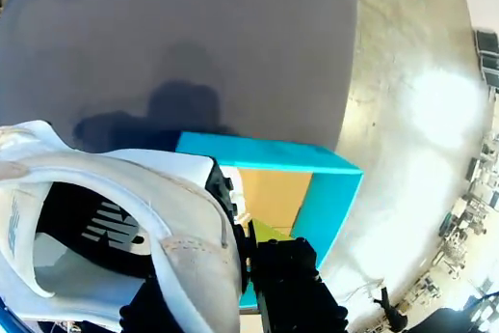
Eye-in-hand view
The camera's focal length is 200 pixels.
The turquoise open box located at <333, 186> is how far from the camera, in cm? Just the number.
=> 36
